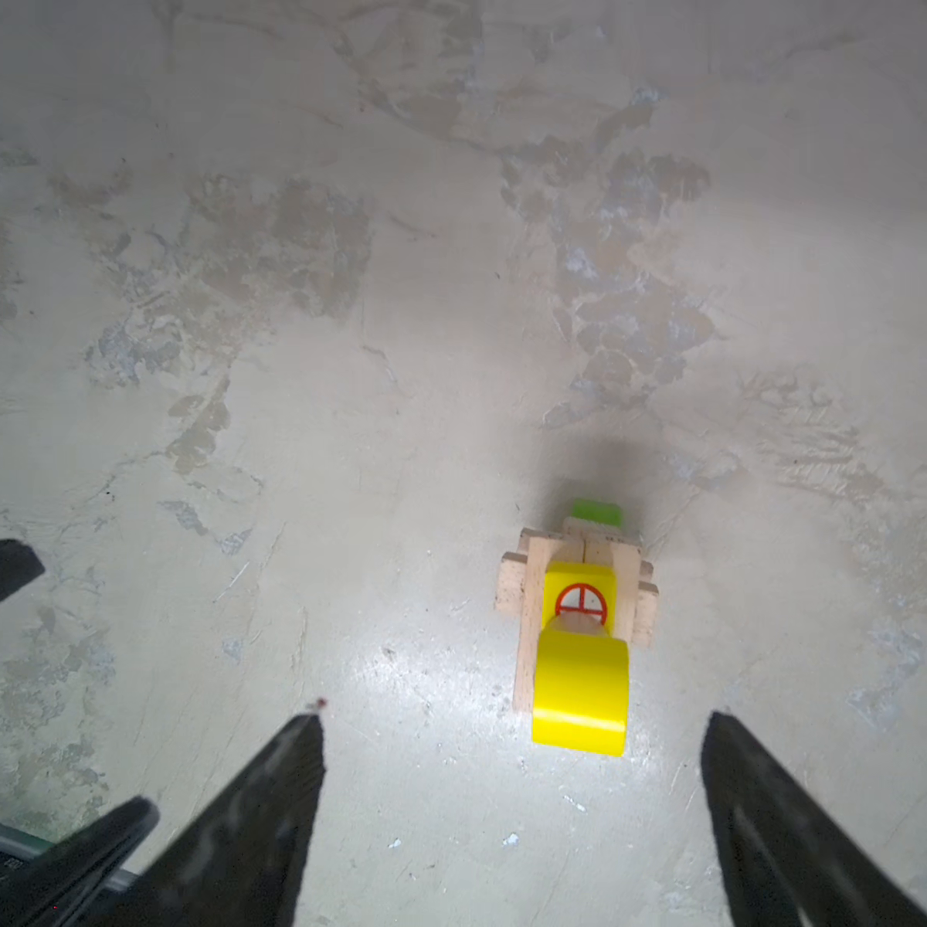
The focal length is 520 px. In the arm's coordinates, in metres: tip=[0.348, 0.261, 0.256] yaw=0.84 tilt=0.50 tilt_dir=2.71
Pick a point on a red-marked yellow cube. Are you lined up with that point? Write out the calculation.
Red-marked yellow cube: at (578, 597)
Spot straight below the gripper: (555, 592)
Offset right in the image ≈ 0.009 m
Offset up in the image ≈ -0.001 m
Image right, in the arm's axes = (cos(yaw), sin(yaw)) = (cos(0.84), sin(0.84)) = (0.667, 0.745)
Image up, in the arm's axes = (-sin(yaw), cos(yaw)) = (-0.745, 0.667)
Move = offset right · image right + offset up · image up = 0.009 · (0.667, 0.745) + (-0.001) · (-0.745, 0.667) = (0.007, 0.006) m
New position = tip + move = (0.348, 0.261) + (0.007, 0.006) = (0.355, 0.267) m
Distance to move = √(0.007² + 0.006²) = 0.009 m
Lined up (within 0.02 m)? 0.009 < 0.02, so yes
